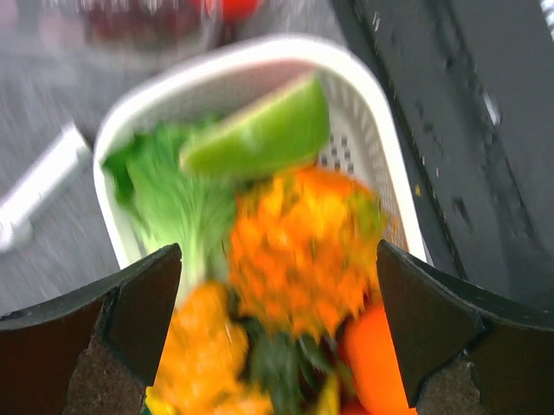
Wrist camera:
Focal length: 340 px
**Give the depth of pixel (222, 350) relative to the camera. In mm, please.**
238 mm.

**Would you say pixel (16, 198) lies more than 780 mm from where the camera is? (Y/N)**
N.

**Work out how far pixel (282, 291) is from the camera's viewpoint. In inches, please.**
7 in.

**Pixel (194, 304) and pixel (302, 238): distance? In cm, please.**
11 cm.

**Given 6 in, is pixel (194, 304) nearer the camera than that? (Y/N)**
N.

